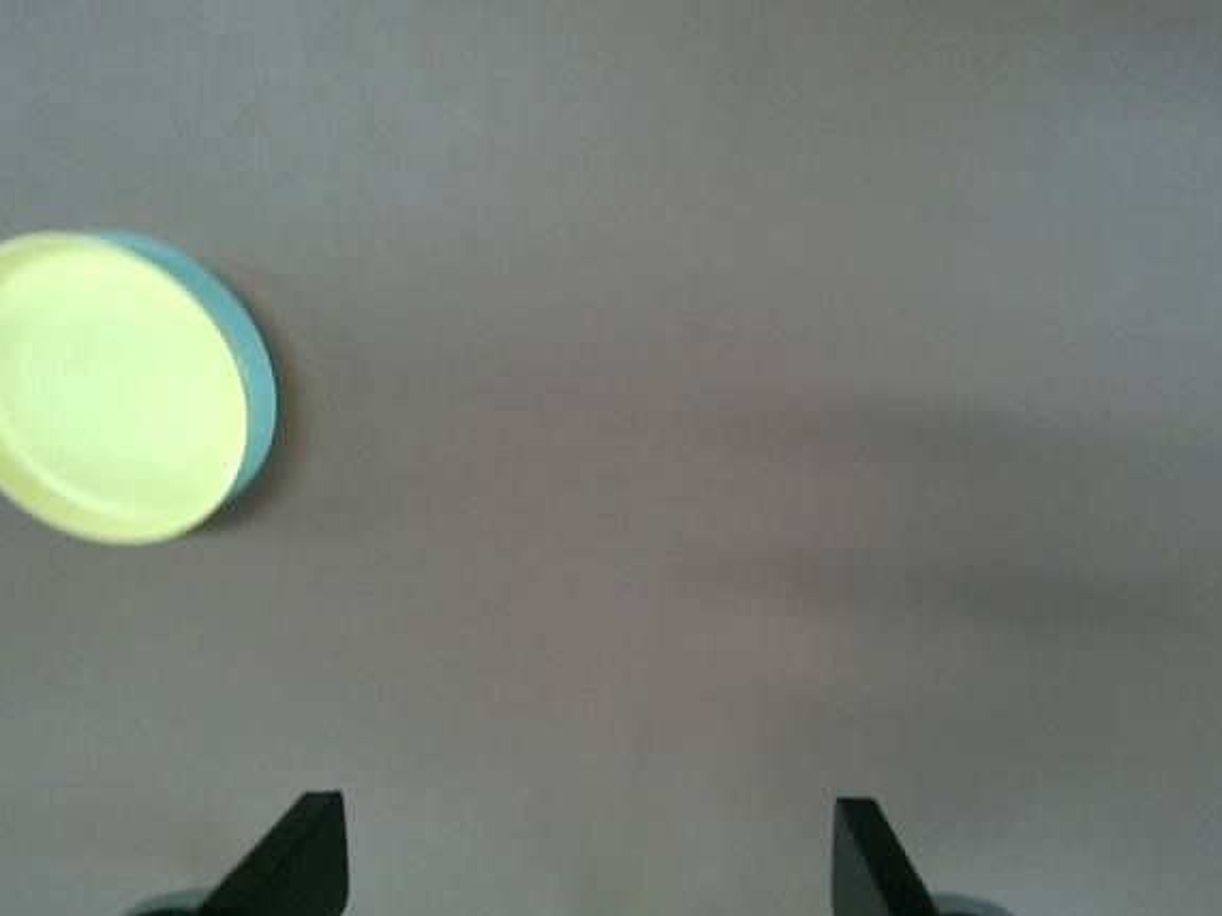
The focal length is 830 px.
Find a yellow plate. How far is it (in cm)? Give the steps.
Location: (103, 390)
Opposite edges: (104, 242), (104, 540)
Span in pixels = 540 − 242 = 298 px
Real span ≈ 18.7 cm
Depth = focal length × real span / span in pixels = 830 × 18.7 / 298 = 52.1 cm
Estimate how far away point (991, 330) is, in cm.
50.5
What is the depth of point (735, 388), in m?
0.521
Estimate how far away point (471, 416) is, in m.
0.533
